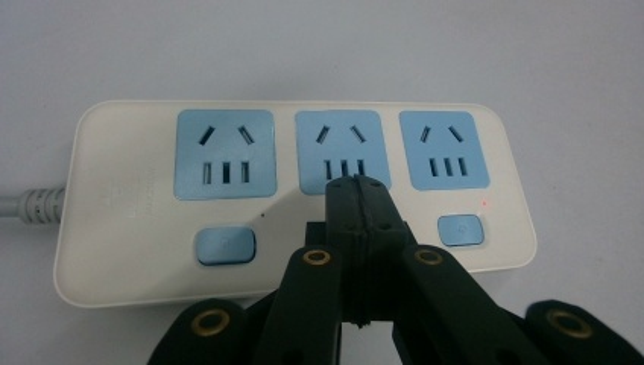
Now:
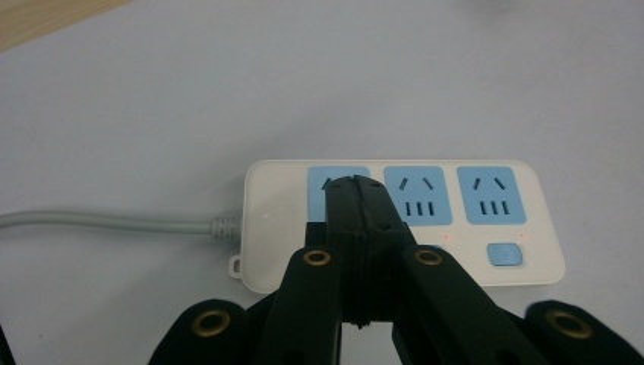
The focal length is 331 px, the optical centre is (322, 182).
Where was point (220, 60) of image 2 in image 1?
out of view
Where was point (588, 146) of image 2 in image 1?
[559, 94]
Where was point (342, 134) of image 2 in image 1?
[251, 74]
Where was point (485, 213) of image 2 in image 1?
[435, 175]
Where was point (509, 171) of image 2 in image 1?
[469, 117]
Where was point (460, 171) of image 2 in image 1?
[404, 117]
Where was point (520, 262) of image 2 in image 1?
[480, 240]
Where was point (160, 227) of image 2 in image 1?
out of view
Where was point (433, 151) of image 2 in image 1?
[373, 97]
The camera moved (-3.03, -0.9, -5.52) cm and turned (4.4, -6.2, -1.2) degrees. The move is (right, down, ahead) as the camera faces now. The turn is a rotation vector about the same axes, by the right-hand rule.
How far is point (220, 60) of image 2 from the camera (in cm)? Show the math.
In image 1: out of view, so can't triangulate
Depth by eye: about 24.5 cm
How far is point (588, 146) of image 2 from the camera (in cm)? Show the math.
In image 1: (559, 94)
Lens distortion: small
Without the rotation = (559, 94) rotated by (-4.4, 6.2, 1.2) degrees = (615, 120)
Shift in x = 615 - 588 = 27 px
Pixels from centre = 615 - 322 = 293 px
Depth = (focal length * move right - pixels from centre * move ahead) / shift = (331 * (-3.03) - 293 * (-5.52)) / 27 = (-1002.93 - (-1617.36)) / 27 = 614.43 / 27 = 22.8 cm
